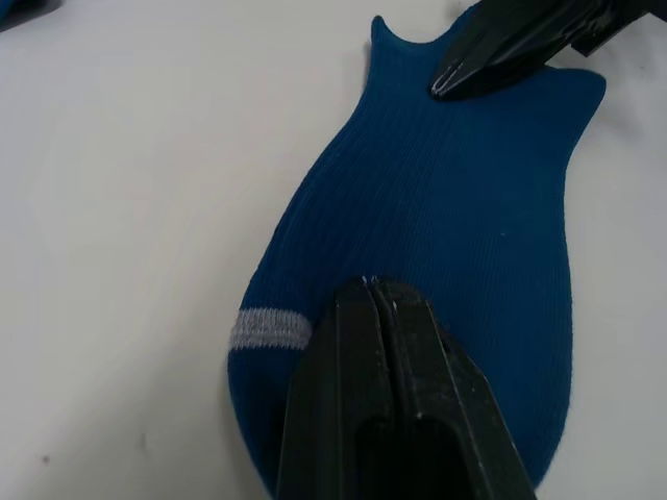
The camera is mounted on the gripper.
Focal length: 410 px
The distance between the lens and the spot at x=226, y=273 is 0.109 meters.
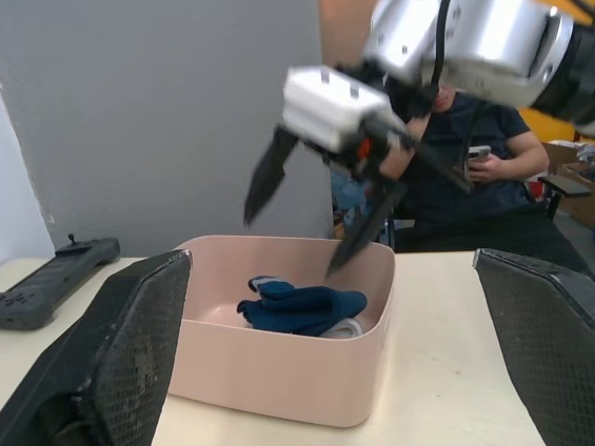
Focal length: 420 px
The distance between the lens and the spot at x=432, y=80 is 0.294 meters.
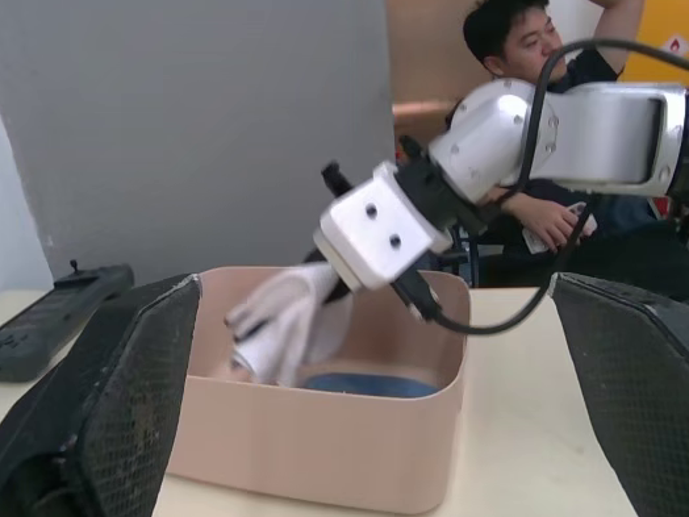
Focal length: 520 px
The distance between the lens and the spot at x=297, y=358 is 0.359 meters.
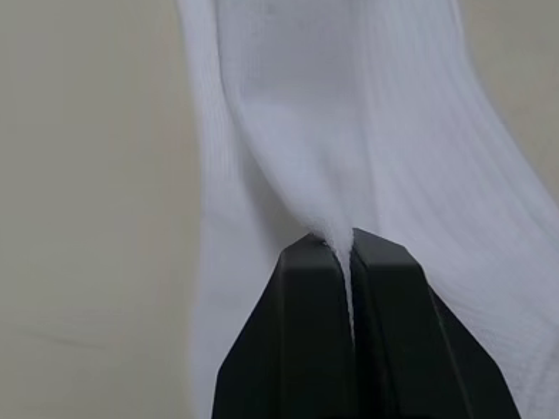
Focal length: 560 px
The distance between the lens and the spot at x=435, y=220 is 0.118 meters.
